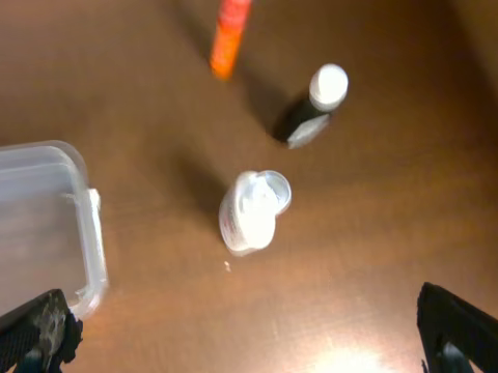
How much farther forward along the tool axis is the orange tube located at (233, 26) than the fingertips? Tell me briefly.
Approximately 0.298 m.
The gripper needs to line up with the dark bottle located at (305, 120); what side-to-side move does that take? Tell me briefly.
Close to 0.076 m right.
Estimate depth: the dark bottle located at (305, 120). Tell me briefly.
About 0.344 m.
For the fingers to point straight at the orange tube located at (233, 26), how much horizontal and vertical travel is needed? Answer in a sentence.
Move 0.002 m right and 0.077 m up.
